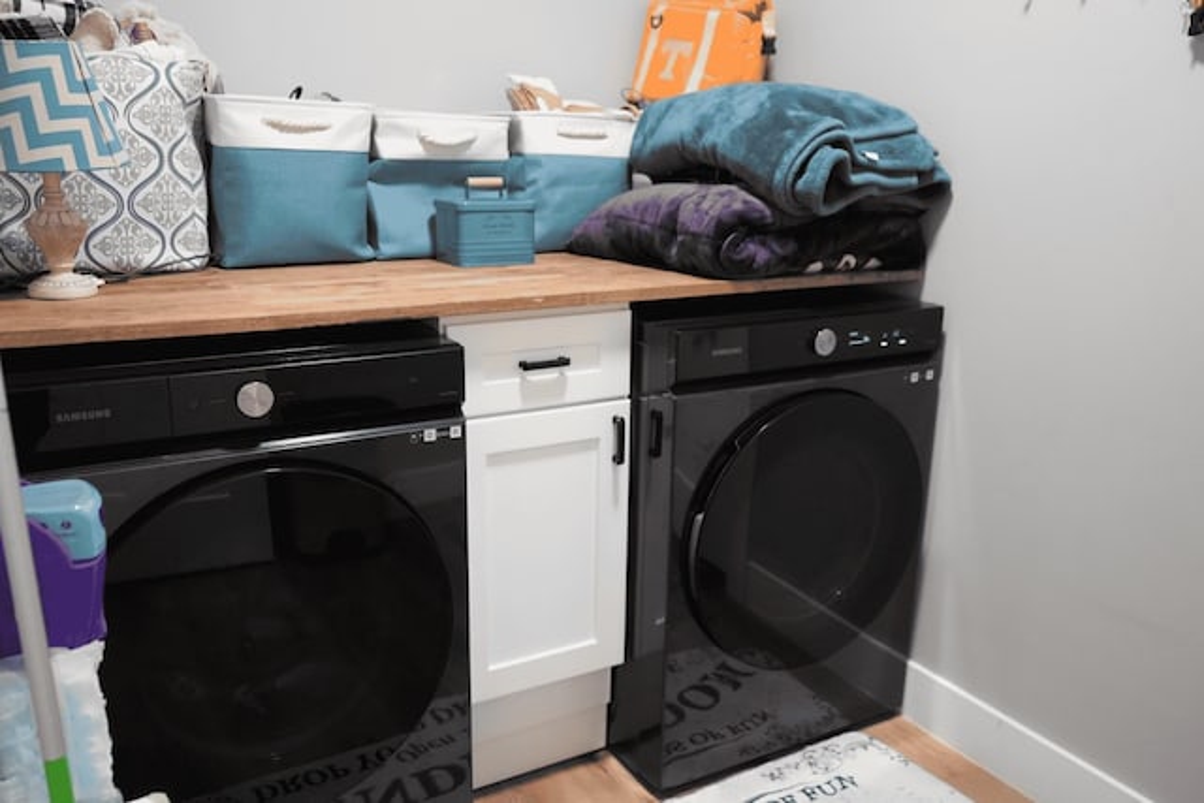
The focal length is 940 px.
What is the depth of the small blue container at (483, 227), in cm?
183.3
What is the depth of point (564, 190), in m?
2.066
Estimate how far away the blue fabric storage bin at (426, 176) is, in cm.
191.5
